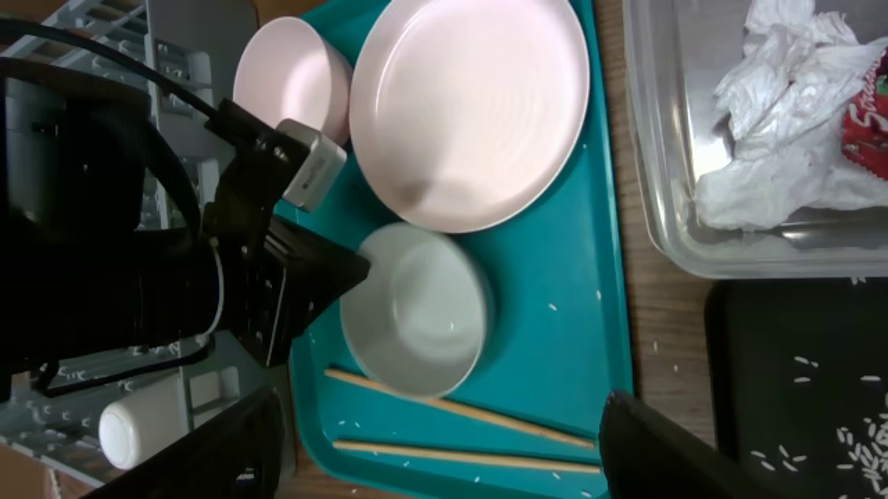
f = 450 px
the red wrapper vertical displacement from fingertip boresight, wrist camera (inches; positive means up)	1.6
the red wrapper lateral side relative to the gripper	right
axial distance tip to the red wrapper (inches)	4.7
